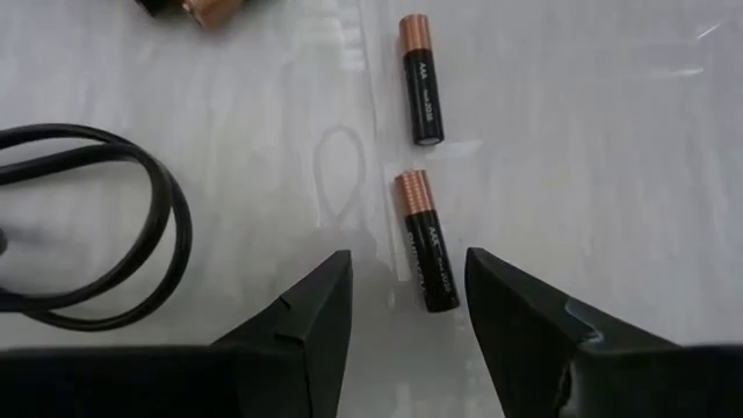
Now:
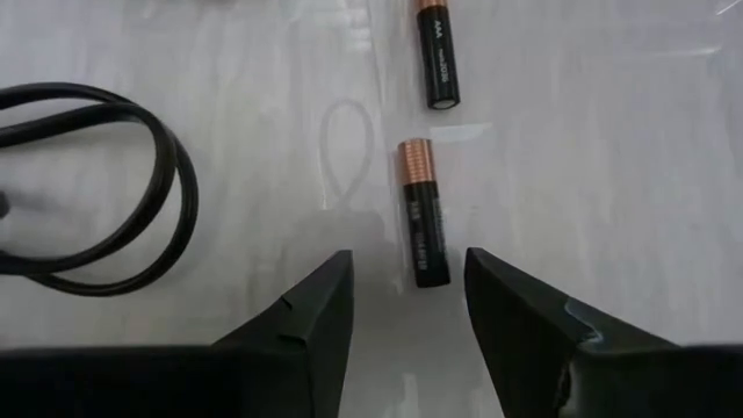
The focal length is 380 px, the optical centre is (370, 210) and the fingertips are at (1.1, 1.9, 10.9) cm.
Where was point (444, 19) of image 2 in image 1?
[428, 61]
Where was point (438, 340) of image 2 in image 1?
[437, 358]
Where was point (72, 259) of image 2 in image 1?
[70, 296]
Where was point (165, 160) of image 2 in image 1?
[160, 197]
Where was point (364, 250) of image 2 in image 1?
[361, 269]
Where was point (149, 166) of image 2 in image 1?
[144, 205]
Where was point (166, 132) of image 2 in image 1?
[162, 171]
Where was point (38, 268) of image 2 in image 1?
[36, 305]
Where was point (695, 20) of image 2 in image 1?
[680, 41]
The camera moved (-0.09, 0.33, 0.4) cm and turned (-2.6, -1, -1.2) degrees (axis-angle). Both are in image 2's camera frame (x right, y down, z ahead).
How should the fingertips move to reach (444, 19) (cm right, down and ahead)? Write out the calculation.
In image 1: (428, 61)
Lens distortion: small, but there's too little parallax to triangulate reliably
Depth by eye ~ 12.1 cm
Right of the camera = (x - centre x) * depth / focal length = (444 - 370) * 12.1 / 380 = 2.4 cm
Down from the camera = (y - centre y) * depth / focal length = (19 - 210) * 12.1 / 380 = -6.1 cm
From the fingertips = (right, down, depth) - fingertips = (2.4, -6.1, 12.1) - (1.1, 1.9, 10.9) = (1.3, -8.0, 1.2) cm
If I closed now, would that point be between the fingertips? no
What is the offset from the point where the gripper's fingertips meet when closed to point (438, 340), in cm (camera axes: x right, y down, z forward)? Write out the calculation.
In image 1: (437, 358)
Lens distortion: small
Without the rotation = (437, 358) rotated by (2.6, 1, 1.2) degrees = (440, 340)
Disparity in x = 440 - 438 = 2 px, too small to triangulate
Depth by eye ~ 11.5 cm
Right of the camera = (x - centre x) * depth / focal length = (438 - 370) * 11.5 / 380 = 2.1 cm
Down from the camera = (y - centre y) * depth / focal length = (340 - 210) * 11.5 / 380 = 3.9 cm
From the fingertips = (right, down, depth) - fingertips = (2.1, 3.9, 11.5) - (1.1, 1.9, 10.9) = (1.0, 2.0, 0.6) cm
If I closed now, would that point be between the fingertips? no
